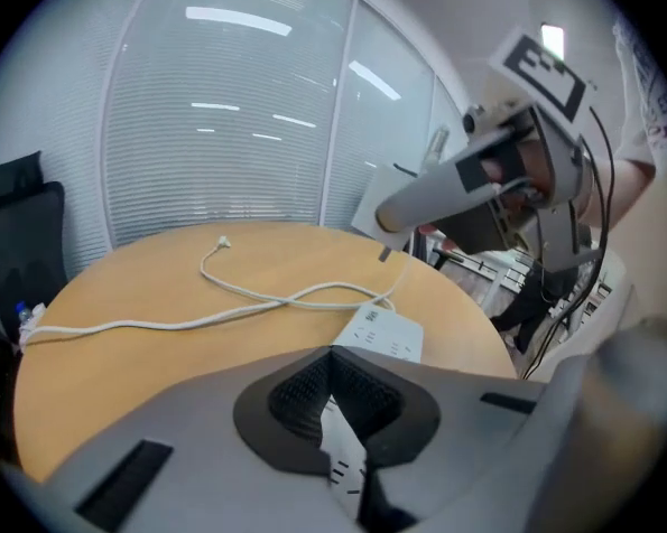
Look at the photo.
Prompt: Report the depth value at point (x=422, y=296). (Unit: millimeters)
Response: 332 millimeters

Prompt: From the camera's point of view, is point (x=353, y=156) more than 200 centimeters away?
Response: No

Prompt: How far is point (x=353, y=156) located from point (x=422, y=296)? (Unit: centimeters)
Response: 94.7 centimeters

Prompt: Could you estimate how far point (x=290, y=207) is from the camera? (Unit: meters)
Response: 0.850 meters

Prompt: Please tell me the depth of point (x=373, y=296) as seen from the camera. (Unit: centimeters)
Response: 30.4 centimeters

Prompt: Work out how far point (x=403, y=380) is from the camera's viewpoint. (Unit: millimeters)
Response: 69 millimeters

